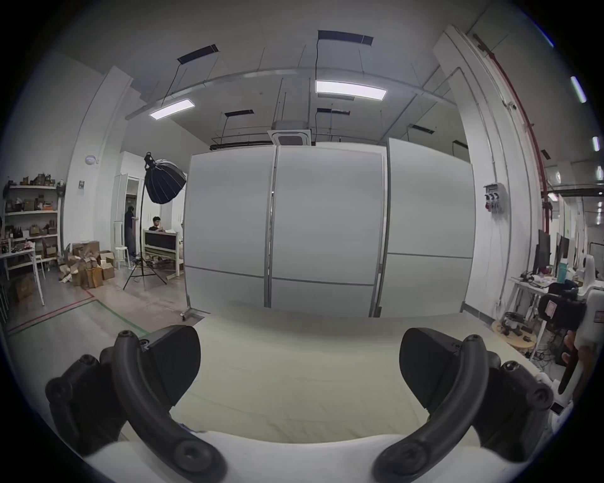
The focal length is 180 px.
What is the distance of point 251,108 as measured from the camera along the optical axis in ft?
17.545

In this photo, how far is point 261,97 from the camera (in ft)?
15.633

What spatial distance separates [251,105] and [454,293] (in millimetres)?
7638

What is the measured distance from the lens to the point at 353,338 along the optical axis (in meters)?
0.890

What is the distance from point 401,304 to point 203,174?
7.733 feet

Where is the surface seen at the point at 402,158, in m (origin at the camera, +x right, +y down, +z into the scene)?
(0.951, -0.790, 1.407)

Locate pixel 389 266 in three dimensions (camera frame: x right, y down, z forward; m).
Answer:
(0.791, 0.224, 1.488)

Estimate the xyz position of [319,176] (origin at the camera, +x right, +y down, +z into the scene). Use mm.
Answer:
(148, -574, 1492)

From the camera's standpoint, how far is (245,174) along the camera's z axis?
5.037ft

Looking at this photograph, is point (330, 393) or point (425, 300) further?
point (425, 300)

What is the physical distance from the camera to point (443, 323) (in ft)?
3.136

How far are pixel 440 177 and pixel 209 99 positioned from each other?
23.607 ft

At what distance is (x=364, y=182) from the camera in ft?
4.803

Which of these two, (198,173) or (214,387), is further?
(198,173)

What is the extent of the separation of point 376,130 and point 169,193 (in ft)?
25.370

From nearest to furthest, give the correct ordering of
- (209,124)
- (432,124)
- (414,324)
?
(414,324), (432,124), (209,124)

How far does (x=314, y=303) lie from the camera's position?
1575 millimetres

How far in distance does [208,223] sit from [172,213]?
5632mm

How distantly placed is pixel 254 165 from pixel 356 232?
3.599 feet

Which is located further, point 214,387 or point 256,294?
point 256,294

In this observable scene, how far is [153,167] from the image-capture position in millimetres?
2149

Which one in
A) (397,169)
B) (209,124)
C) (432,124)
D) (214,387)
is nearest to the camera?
(214,387)

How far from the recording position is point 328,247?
1.530m
